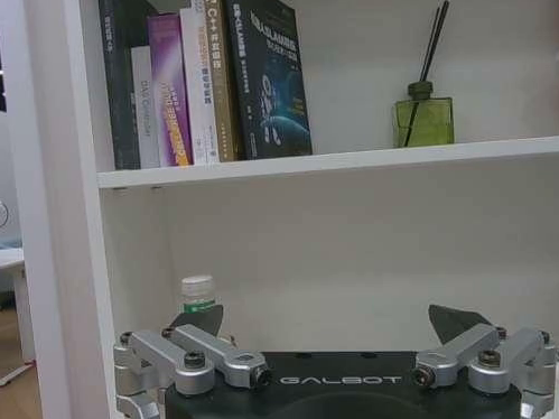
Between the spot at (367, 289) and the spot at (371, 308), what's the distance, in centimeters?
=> Best guess: 3.4 centimeters.
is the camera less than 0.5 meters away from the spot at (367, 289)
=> no
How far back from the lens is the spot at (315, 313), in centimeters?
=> Approximately 76.4 centimeters.
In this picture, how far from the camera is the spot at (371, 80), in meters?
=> Somewhere near 0.735 meters.
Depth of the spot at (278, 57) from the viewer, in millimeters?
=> The spot at (278, 57) sits about 657 millimeters away.
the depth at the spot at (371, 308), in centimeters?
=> That's 75.7 centimeters.
